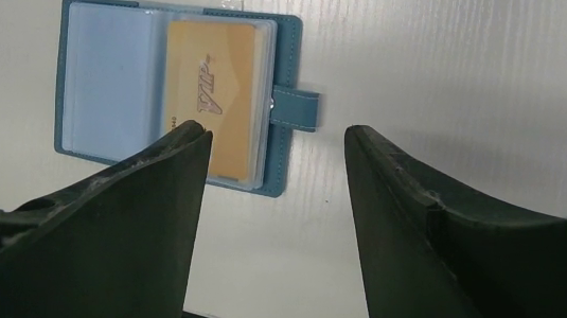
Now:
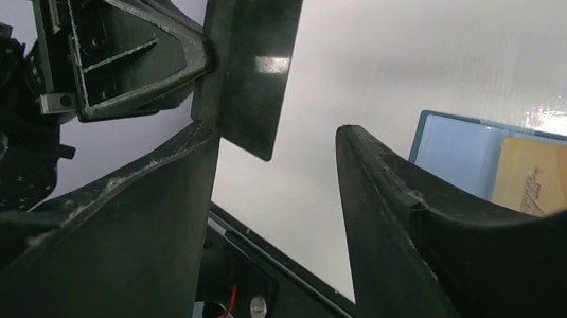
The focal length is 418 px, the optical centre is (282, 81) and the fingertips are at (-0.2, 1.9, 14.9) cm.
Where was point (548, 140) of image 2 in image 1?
[217, 19]
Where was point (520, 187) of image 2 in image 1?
[194, 81]
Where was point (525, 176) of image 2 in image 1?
[197, 67]
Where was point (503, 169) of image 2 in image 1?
[173, 61]
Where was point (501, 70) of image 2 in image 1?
out of view
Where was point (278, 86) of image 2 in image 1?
out of view
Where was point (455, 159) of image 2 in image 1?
[114, 57]
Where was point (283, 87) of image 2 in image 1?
out of view
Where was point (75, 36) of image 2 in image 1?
out of view
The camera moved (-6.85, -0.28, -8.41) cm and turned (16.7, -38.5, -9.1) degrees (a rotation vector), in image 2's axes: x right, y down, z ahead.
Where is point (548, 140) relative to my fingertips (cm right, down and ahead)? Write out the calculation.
Same point in image 1: (217, 19)
Lens distortion: small, but the point shifts too little to triangulate reliably
Depth by eye ≈ 28.9 cm
Right of the camera ≈ 18.7 cm
Down from the camera ≈ 4.1 cm
Offset = (right, down, depth) − fingertips = (18.7, 4.1, 28.9) − (-0.2, 1.9, 14.9) = (18.9, 2.2, 14.0) cm
If I closed now, would that point be between the fingertips? no
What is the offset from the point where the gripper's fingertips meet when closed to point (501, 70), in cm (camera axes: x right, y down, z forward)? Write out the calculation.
Same point in image 1: out of view, so can't triangulate
Depth by eye ≈ 33.5 cm
Right of the camera ≈ 17.8 cm
Down from the camera ≈ -0.9 cm
Offset = (right, down, depth) − fingertips = (17.8, -0.9, 33.5) − (-0.2, 1.9, 14.9) = (18.0, -2.8, 18.6) cm
If I closed now, would that point be between the fingertips? no
